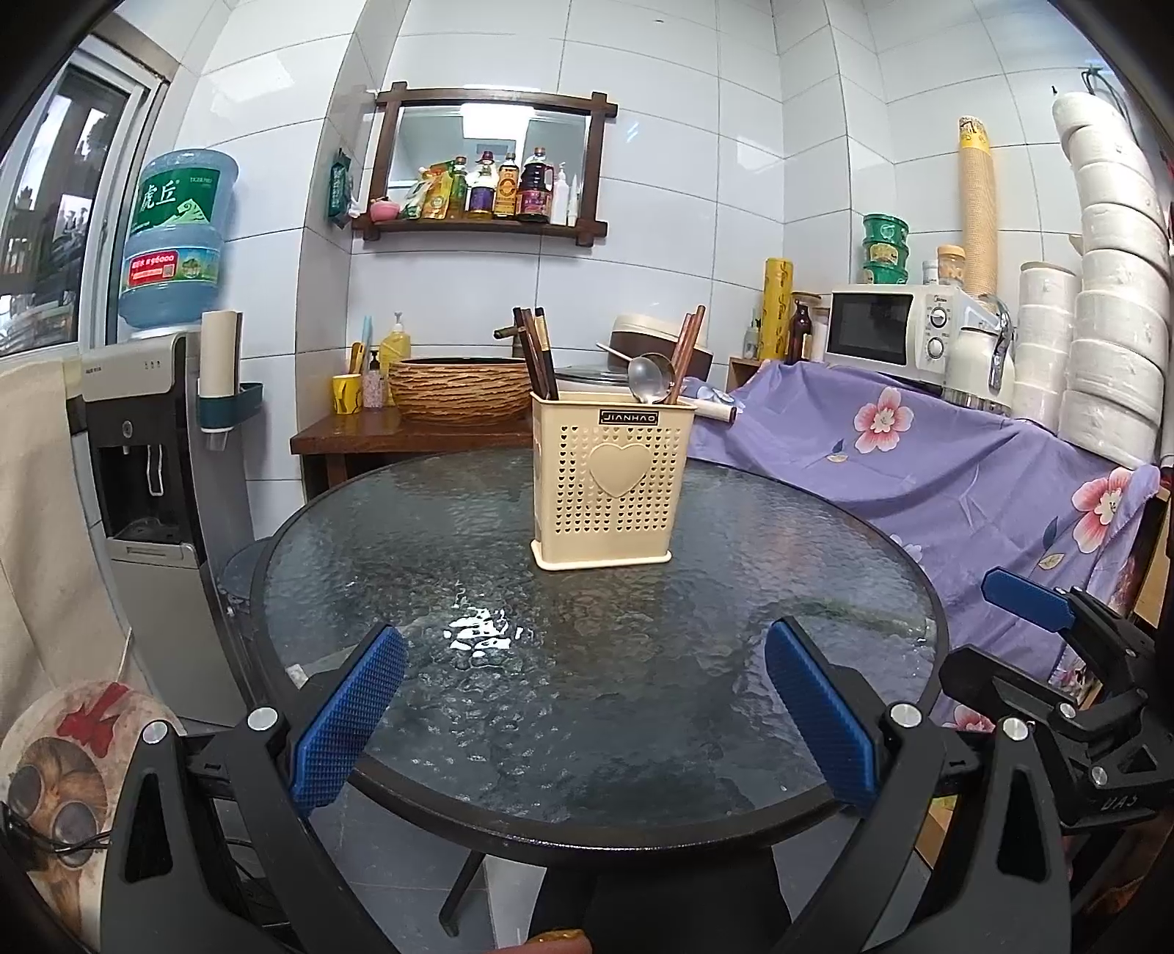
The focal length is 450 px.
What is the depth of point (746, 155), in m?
1.243
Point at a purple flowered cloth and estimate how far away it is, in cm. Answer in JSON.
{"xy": [882, 445], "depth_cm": 82.0}
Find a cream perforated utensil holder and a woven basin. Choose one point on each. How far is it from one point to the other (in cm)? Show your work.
Cream perforated utensil holder: at (609, 455), depth ≈ 39.0 cm
Woven basin: at (462, 392), depth ≈ 93.4 cm
Gap in the image plane ≈ 34.6 cm
Depth gap = 93.4 - 39.0 = 54.4 cm
Straight-line distance = √(gap in the image plane² + depth gap²) = √(34.6² + 54.4²) = 64.5 cm
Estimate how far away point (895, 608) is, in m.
0.368
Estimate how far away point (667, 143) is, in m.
1.187
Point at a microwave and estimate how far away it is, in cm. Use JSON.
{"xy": [890, 329], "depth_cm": 89.4}
